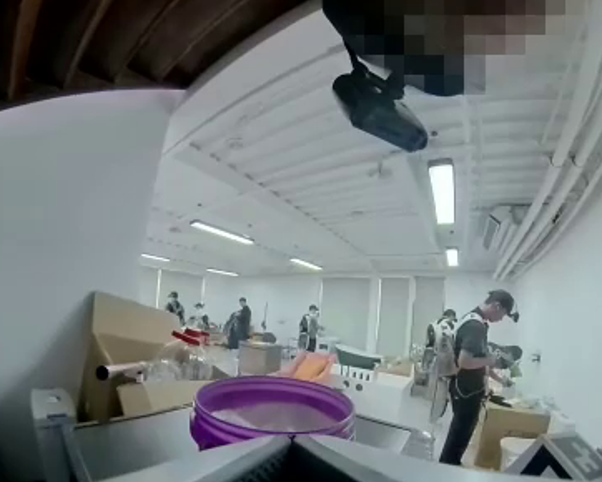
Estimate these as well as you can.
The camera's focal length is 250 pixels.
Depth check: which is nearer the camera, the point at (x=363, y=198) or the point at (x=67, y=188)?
the point at (x=67, y=188)
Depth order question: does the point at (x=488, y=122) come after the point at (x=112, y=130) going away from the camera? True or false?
true
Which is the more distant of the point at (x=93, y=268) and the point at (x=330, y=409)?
the point at (x=93, y=268)
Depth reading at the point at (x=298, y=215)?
roughly 3.64 m
